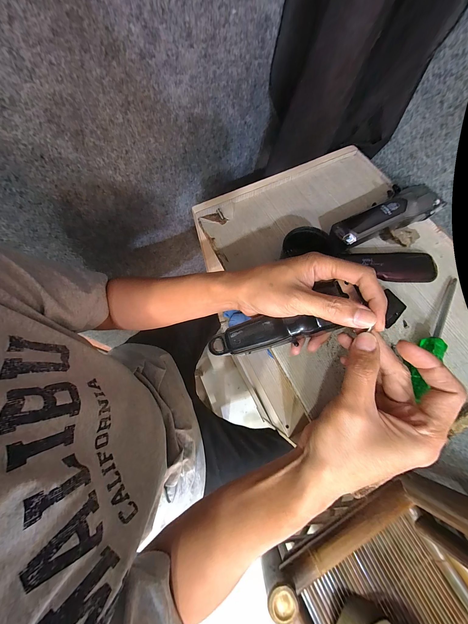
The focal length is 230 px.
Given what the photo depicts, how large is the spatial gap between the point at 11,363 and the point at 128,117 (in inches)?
13.20

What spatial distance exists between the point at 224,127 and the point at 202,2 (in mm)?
136

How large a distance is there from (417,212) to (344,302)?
0.217 meters

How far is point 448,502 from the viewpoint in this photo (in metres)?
0.490

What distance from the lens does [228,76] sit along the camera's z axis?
12.71 inches

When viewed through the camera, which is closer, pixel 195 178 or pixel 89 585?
pixel 89 585

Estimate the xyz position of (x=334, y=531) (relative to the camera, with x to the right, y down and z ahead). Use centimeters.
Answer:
(25.3, 55.4, 57.3)

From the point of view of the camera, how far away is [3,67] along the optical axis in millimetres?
227

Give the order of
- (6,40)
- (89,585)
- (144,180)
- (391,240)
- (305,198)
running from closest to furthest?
(89,585), (6,40), (391,240), (305,198), (144,180)

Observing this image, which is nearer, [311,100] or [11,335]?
[11,335]

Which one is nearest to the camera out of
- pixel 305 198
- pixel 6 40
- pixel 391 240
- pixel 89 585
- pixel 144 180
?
pixel 89 585

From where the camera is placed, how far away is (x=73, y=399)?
0.806 feet

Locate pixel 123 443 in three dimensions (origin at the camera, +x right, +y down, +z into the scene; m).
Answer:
(-0.155, 0.185, 0.320)

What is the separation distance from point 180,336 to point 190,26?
0.593 meters

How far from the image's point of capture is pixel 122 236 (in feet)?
1.529

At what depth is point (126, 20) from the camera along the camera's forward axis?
23.9 cm

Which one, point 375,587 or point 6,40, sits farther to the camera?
point 375,587

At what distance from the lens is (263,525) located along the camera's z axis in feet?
0.701

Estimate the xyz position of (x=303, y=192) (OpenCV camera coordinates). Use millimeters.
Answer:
(110, -189, 358)

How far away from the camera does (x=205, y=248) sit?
1.347 ft

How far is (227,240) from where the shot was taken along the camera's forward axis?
32.9 cm

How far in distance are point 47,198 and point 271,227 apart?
1.118 feet

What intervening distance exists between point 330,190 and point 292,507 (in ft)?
1.350
